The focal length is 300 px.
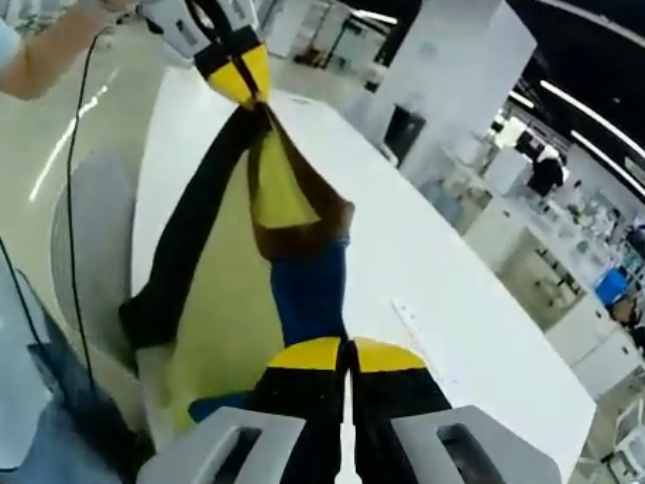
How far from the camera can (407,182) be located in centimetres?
140.9

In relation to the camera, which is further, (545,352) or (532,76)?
(532,76)

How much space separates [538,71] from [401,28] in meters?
2.564

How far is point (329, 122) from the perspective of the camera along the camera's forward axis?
167.2 cm

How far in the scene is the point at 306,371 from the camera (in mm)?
89

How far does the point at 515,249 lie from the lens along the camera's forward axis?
89.30 inches

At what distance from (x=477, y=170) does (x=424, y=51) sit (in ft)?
4.936

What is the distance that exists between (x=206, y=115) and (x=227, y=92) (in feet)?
3.467

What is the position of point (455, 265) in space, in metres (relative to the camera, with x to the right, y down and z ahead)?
(0.466, 0.094, 0.986)

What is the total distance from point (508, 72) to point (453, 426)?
378.0 cm

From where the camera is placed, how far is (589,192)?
4674 mm

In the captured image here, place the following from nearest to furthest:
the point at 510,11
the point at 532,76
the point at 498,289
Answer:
the point at 498,289 → the point at 510,11 → the point at 532,76

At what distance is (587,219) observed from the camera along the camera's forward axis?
3.812m

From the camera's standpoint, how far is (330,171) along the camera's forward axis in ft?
3.760

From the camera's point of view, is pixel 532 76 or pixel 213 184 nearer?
pixel 213 184

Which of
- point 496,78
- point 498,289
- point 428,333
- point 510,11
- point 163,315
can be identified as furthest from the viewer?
point 496,78

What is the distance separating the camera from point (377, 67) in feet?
11.093

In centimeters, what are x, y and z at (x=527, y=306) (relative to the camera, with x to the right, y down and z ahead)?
(210.0, 74.8, 254.6)

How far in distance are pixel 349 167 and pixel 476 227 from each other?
5.454 ft

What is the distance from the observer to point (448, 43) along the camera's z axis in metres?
2.421

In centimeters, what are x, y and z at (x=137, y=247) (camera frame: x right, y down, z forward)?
(-37.7, 2.2, 52.6)

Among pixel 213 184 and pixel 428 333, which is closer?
pixel 213 184

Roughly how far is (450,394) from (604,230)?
5579 millimetres
